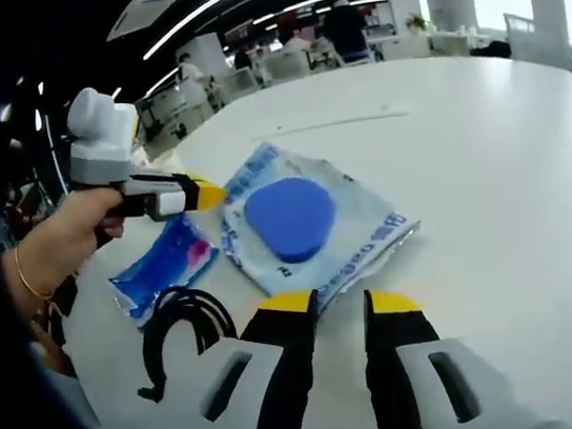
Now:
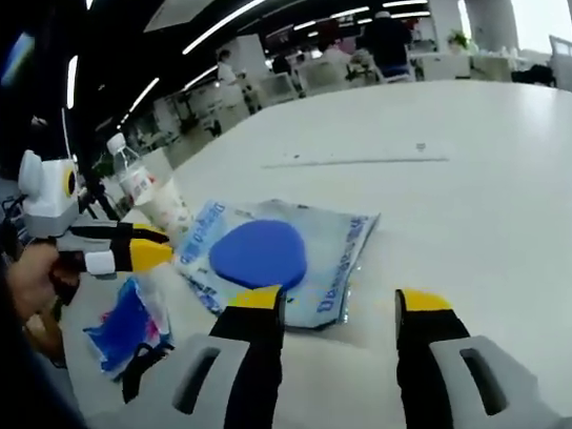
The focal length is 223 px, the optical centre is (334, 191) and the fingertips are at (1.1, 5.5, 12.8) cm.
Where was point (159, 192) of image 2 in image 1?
[165, 164]
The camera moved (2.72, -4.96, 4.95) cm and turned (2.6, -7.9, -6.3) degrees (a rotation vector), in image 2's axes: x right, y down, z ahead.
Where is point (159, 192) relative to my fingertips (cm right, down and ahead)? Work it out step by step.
Match in image 1: (165, 164)
Lens distortion: too large to triangulate
Depth ≈ 19.9 cm
Right of the camera ≈ -20.2 cm
Down from the camera ≈ 0.1 cm
From the fingertips = (right, down, depth) - fingertips = (-20.2, 0.1, 19.9) - (1.1, 5.5, 12.8) = (-21.3, -5.4, 7.1) cm
Would closing now pinch that exact spot? no
